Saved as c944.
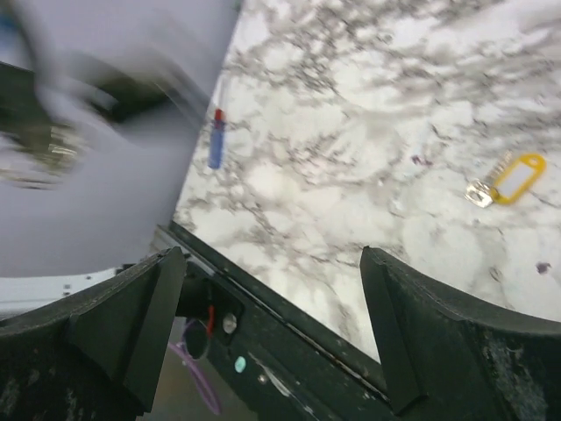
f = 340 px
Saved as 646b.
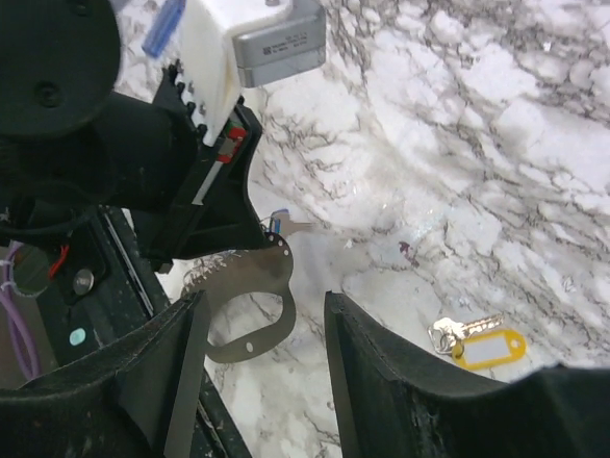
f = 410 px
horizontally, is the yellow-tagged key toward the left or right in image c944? right
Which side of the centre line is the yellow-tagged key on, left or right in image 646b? right
